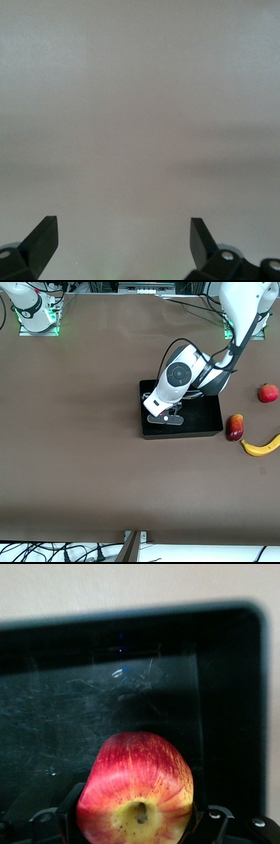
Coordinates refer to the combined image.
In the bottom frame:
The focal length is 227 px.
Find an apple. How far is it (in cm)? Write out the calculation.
Location: (135, 794)
Edges: (84, 787), (193, 787)
Size in the image = 193 − 84 = 109 px
Physical size ≈ 6.0 cm
Distance = focal length × physical size ÷ size in the image = 227 × 6.0 ÷ 109 = 12.5 cm
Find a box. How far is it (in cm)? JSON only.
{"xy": [255, 710], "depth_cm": 14.8}
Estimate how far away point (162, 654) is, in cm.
20.5
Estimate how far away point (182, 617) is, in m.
0.147
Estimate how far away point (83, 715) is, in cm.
21.1
